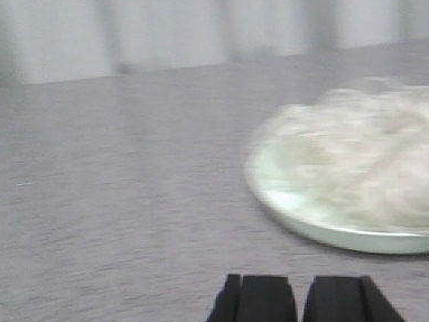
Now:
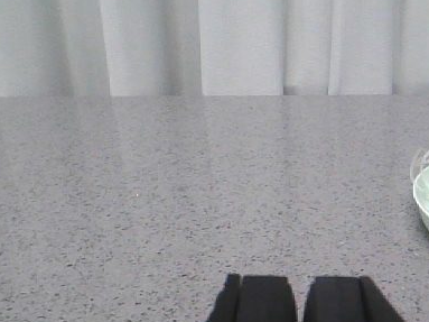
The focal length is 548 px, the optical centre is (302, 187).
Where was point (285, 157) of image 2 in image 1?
[125, 148]
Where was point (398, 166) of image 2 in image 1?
[239, 143]
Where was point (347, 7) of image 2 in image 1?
out of view
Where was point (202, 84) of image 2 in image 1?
[24, 72]
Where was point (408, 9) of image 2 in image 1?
out of view
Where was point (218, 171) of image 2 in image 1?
[54, 175]
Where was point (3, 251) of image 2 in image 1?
out of view
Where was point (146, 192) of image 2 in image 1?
out of view
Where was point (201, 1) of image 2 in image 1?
out of view
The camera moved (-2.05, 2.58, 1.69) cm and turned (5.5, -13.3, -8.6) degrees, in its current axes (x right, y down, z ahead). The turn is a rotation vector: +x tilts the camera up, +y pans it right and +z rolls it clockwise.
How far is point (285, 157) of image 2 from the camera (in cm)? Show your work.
Same point in image 1: (125, 148)
Lens distortion: small
With the camera's turn undone = (125, 148) rotated by (-5.5, 13.3, 8.6) degrees = (261, 186)
Disparity in y = 186 - 157 = 29 px
Pixels from centre = 186 - 187 = -1 px
Depth = (focal length * move down - pixels from centre * move ahead) / disparity = (548 * 2.58 - (-1) * 1.69) / 29 = (1413.84 - (-1.69)) / 29 = 1415.53 / 29 = 48.8 cm
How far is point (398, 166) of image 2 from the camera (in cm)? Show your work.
Same point in image 1: (239, 143)
Lens distortion: small
With the camera's turn undone = (239, 143) rotated by (-5.5, 13.3, 8.6) degrees = (370, 196)
Disparity in y = 196 - 166 = 30 px
Pixels from centre = 196 - 187 = 9 px
Depth = (focal length * move down - pixels from centre * move ahead) / disparity = (548 * 2.58 - 9 * 1.69) / 30 = (1413.84 - 15.21) / 30 = 1398.63 / 30 = 46.6 cm
